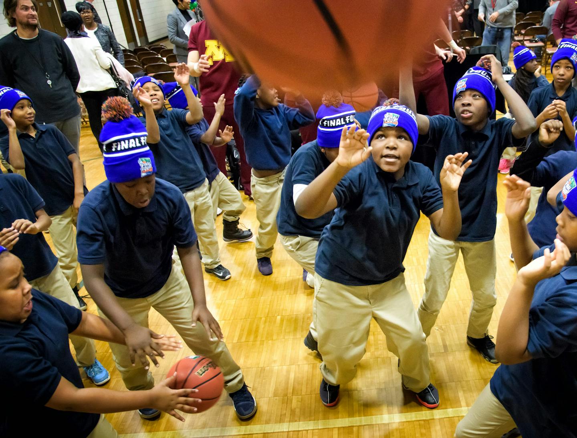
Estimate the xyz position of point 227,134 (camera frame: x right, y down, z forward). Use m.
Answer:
(-0.43, -0.60, 3.27)

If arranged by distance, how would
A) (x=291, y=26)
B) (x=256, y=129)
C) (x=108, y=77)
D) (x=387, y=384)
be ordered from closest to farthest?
(x=291, y=26) < (x=387, y=384) < (x=256, y=129) < (x=108, y=77)

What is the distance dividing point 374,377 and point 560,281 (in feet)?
4.37

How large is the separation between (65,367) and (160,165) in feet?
5.52

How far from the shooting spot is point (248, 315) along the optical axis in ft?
9.99

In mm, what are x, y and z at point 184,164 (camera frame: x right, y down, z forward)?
(-687, -360, 3061)

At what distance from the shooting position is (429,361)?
248cm

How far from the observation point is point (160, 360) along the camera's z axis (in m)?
2.74

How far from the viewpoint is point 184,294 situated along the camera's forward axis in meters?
2.23

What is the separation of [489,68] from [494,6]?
38.9 inches

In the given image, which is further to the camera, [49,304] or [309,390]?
[309,390]

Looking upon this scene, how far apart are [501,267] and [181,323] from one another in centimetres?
220

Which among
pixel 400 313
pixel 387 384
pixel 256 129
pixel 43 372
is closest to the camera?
pixel 43 372

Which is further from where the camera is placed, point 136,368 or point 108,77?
point 108,77

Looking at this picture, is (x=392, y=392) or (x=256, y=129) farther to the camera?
(x=256, y=129)

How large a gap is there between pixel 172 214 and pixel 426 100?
1.43 meters

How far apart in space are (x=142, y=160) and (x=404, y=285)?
124cm

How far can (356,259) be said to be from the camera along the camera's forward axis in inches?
74.6

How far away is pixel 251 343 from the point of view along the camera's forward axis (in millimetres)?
2781

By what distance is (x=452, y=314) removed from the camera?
2.83m

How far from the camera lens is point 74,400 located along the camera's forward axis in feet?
4.63

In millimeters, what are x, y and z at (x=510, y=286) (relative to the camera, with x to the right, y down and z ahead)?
(1427, 432, 2990)

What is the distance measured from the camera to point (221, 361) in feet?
7.34
